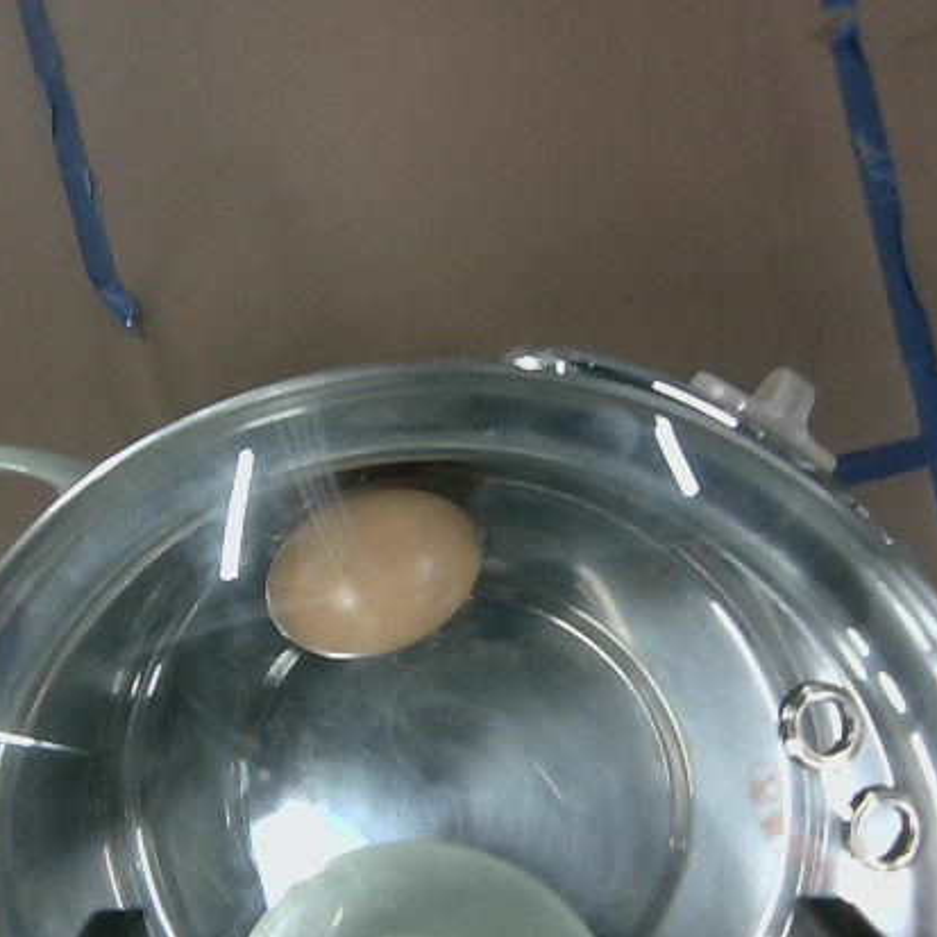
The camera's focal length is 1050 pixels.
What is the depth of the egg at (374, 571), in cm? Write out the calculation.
Physical size ≈ 5.4 cm
Edge pixels: (271, 571), (477, 571)
Size in pixels = 477 − 271 = 206 px
Depth = focal length × physical size / size in pixels = 1050 × 5.4 / 206 = 27.5 cm
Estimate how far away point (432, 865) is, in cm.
22.6
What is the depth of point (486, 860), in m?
0.234
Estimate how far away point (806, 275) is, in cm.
31.7
